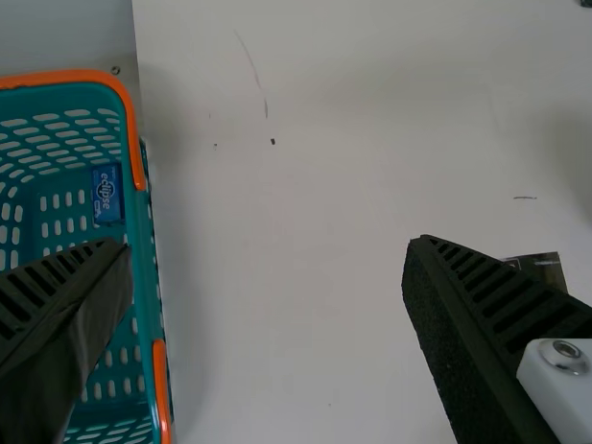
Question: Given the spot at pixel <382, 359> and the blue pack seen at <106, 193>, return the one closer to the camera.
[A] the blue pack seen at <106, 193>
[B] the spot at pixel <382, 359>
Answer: [B]

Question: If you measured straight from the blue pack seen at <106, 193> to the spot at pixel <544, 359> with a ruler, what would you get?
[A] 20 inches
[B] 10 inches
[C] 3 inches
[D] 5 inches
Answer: [A]

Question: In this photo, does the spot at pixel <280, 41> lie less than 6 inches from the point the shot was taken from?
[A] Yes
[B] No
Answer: [B]

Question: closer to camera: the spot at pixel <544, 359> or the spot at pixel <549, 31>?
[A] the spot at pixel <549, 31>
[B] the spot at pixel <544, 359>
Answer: [B]

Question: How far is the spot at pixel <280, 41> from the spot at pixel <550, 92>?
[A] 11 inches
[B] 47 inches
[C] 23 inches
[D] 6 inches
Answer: [A]

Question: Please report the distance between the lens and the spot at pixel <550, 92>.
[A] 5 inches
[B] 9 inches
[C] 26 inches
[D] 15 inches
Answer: [D]

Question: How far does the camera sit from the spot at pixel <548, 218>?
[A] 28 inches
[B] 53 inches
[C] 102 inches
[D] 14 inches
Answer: [D]

